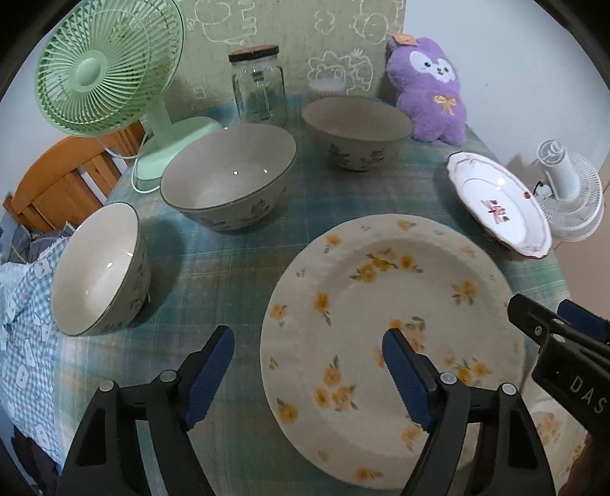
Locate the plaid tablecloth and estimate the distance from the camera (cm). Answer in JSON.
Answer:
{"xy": [228, 275], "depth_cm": 20.0}

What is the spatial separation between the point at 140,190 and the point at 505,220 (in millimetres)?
513

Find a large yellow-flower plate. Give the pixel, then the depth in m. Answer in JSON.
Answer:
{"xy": [392, 305], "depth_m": 0.171}

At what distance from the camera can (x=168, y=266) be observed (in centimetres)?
20.7

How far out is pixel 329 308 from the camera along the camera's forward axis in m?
0.163

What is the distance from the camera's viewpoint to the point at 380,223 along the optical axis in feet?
0.587

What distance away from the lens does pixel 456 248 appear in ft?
0.548

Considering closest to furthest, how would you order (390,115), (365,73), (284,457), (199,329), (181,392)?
(181,392) → (284,457) → (199,329) → (390,115) → (365,73)

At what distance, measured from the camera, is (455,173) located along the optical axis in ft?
0.738

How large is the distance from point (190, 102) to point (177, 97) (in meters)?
0.033

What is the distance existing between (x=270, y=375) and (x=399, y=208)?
0.202 metres

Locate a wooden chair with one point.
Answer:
(64, 179)

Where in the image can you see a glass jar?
(259, 84)

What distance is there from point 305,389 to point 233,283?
0.110 meters

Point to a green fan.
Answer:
[106,69]

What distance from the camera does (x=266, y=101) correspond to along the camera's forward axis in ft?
0.871

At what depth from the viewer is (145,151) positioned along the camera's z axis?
0.982ft

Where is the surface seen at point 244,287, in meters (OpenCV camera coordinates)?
(-0.053, 0.018, 0.194)

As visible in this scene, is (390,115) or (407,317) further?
(390,115)

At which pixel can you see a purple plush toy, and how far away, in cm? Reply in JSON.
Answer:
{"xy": [427, 88], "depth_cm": 24.7}

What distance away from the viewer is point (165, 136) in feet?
0.950

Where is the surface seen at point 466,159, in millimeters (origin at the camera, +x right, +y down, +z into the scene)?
(215, -144, 240)

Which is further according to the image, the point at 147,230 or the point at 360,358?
the point at 147,230
